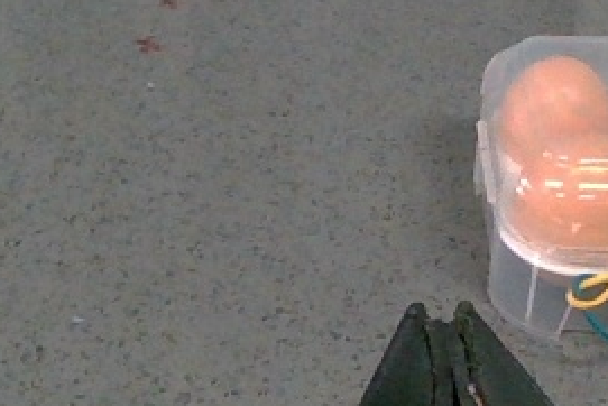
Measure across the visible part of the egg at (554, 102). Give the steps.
True size ≈ 4.1 cm
Edge pixels: (496, 121), (605, 87)
Size in the image = sqrt((605 - 496)^2 + (121 - 87)^2) = 114 px
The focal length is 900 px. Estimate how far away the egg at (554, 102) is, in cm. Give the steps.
Depth = focal length * true size / size in the image = 900 * 4.1 / 114 = 32.4 cm
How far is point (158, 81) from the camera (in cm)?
42.1
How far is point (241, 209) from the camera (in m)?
0.343
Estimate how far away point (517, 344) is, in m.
0.293
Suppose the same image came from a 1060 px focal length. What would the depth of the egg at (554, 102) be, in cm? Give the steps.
Depth = focal length * true size / size in the image = 1060 * 4.1 / 114 = 38.1 cm
